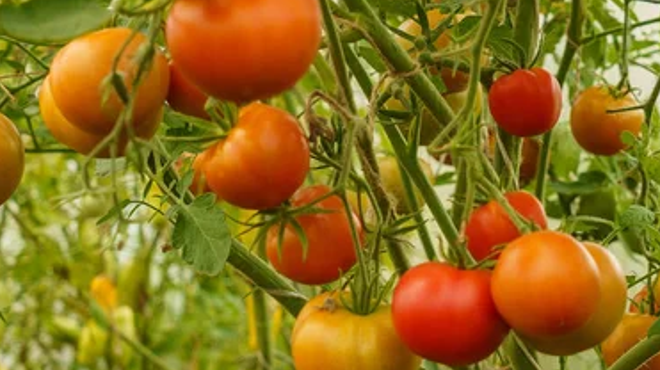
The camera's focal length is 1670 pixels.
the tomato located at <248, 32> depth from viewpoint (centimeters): 79
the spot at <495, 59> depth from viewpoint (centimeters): 120
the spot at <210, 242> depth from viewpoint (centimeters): 101
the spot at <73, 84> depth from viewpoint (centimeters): 85
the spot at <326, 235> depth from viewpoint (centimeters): 101
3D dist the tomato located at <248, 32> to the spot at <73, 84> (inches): 4
